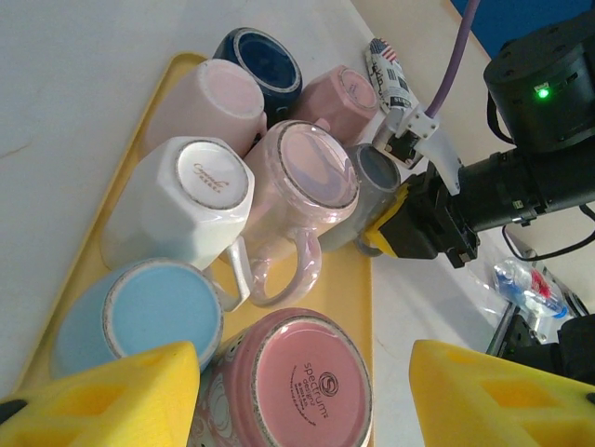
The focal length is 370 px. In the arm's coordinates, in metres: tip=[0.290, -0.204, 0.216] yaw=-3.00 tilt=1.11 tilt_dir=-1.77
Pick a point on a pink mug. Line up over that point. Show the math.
Pink mug: pixel (297, 382)
Going straight down, the gripper lands at: (132, 413)
Error right in the image ~ 0.054 m
Error up in the image ~ 0.009 m
Image right, in the arm's axes = (cos(yaw), sin(yaw)) = (cos(-3.00), sin(-3.00)) = (-0.990, -0.141)
Image up, in the arm's axes = (-sin(yaw), cos(yaw)) = (0.141, -0.990)
Move = error right * image right + error up * image up = 0.054 * (-0.990, -0.141) + 0.009 * (0.141, -0.990) = (-0.052, -0.017) m
New position = tip + move = (0.290, -0.204) + (-0.052, -0.017) = (0.238, -0.221) m
Distance to move = sqrt((-0.052)**2 + (-0.017)**2) = 0.055 m
Lined up already (within 0.02 m)? 0.055 >= 0.02, so no
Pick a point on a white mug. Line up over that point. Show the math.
White mug: pixel (200, 186)
Going straight down, the gripper lands at: (132, 413)
Error right in the image ~ -0.011 m (measured in the arm's xy plane; from this camera angle, the point appears right of the landing spot)
Error up in the image ~ 0.108 m
Image right, in the arm's axes = (cos(yaw), sin(yaw)) = (cos(-3.00), sin(-3.00)) = (-0.990, -0.141)
Image up, in the arm's axes = (-sin(yaw), cos(yaw)) = (0.141, -0.990)
Move = error right * image right + error up * image up = -0.011 * (-0.990, -0.141) + 0.108 * (0.141, -0.990) = (0.026, -0.105) m
New position = tip + move = (0.290, -0.204) + (0.026, -0.105) = (0.316, -0.309) m
Distance to move = sqrt(0.026**2 + (-0.105)**2) = 0.108 m
Lined up already (within 0.02 m)? 0.108 >= 0.02, so no
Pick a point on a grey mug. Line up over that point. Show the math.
Grey mug: pixel (372, 177)
Going straight down, the gripper lands at: (132, 413)
Error right in the image ~ 0.137 m
Error up in the image ~ 0.182 m
Image right, in the arm's axes = (cos(yaw), sin(yaw)) = (cos(-3.00), sin(-3.00)) = (-0.990, -0.141)
Image up, in the arm's axes = (-sin(yaw), cos(yaw)) = (0.141, -0.990)
Move = error right * image right + error up * image up = 0.137 * (-0.990, -0.141) + 0.182 * (0.141, -0.990) = (-0.110, -0.199) m
New position = tip + move = (0.290, -0.204) + (-0.110, -0.199) = (0.180, -0.403) m
Distance to move = sqrt((-0.110)**2 + (-0.199)**2) = 0.227 m
Lined up already (within 0.02 m)? 0.227 >= 0.02, so no
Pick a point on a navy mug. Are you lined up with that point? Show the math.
Navy mug: pixel (265, 60)
Going straight down, the gripper lands at: (132, 413)
Error right in the image ~ 0.034 m
Error up in the image ~ 0.285 m
Image right, in the arm's axes = (cos(yaw), sin(yaw)) = (cos(-3.00), sin(-3.00)) = (-0.990, -0.141)
Image up, in the arm's axes = (-sin(yaw), cos(yaw)) = (0.141, -0.990)
Move = error right * image right + error up * image up = 0.034 * (-0.990, -0.141) + 0.285 * (0.141, -0.990) = (0.007, -0.287) m
New position = tip + move = (0.290, -0.204) + (0.007, -0.287) = (0.297, -0.491) m
Distance to move = sqrt(0.007**2 + (-0.287)**2) = 0.287 m
Lined up (within 0.02 m)? 0.287 >= 0.02, so no
